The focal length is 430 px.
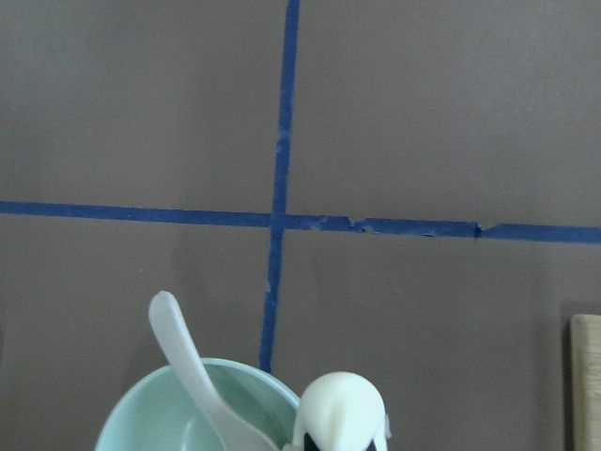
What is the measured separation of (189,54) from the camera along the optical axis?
1.088 ft

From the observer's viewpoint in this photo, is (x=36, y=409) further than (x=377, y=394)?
Yes

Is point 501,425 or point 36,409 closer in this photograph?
point 501,425

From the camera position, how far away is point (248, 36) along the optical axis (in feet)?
1.060

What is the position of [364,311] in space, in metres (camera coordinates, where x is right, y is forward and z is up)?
(0.040, 0.273, -0.055)

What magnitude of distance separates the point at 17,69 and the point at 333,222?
0.304 meters

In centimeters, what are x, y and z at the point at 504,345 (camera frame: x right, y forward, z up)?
(11.8, 25.2, -7.1)

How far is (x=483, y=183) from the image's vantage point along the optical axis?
0.887ft

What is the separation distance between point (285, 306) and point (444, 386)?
0.351ft

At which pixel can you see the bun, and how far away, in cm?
(339, 409), 15.6 cm

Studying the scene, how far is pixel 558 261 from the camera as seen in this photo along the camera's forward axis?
25.4 centimetres

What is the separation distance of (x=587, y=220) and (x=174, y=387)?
0.260 m

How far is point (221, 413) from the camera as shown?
0.243 meters

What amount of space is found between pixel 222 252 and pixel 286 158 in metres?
0.079

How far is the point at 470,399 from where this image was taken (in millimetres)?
252

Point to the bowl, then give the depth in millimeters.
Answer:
(150, 428), 254 millimeters

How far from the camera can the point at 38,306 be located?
324mm

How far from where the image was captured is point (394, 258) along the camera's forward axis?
0.274 meters

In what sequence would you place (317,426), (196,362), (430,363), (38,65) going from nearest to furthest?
1. (317,426)
2. (196,362)
3. (430,363)
4. (38,65)
